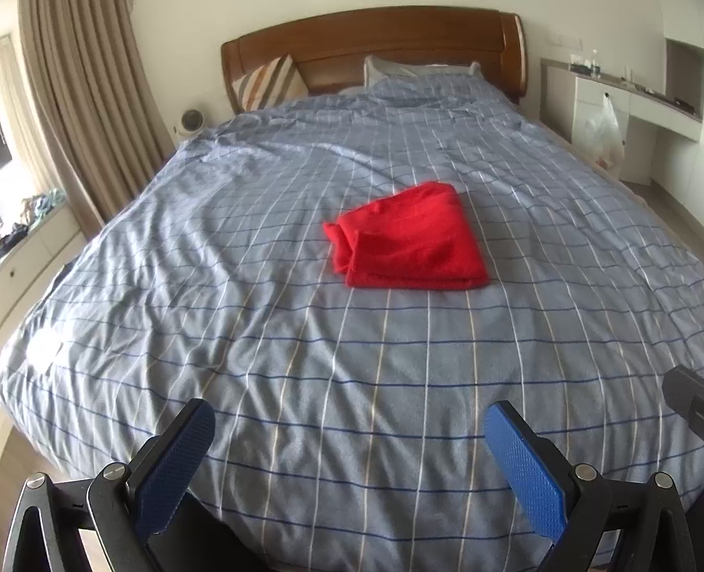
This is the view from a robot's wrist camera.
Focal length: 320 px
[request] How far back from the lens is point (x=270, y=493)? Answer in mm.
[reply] 256 mm or so.
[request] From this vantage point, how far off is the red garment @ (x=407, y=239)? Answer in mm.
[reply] Roughly 431 mm from the viewpoint.
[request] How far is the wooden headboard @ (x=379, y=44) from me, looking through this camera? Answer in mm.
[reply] 1440 mm, roughly.
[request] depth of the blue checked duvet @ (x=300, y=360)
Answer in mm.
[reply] The camera is 341 mm from the blue checked duvet @ (x=300, y=360).
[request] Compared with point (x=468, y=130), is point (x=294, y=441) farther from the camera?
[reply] no
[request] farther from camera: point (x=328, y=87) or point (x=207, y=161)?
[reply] Farther: point (x=328, y=87)
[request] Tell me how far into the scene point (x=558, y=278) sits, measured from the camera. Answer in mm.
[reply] 380 mm.
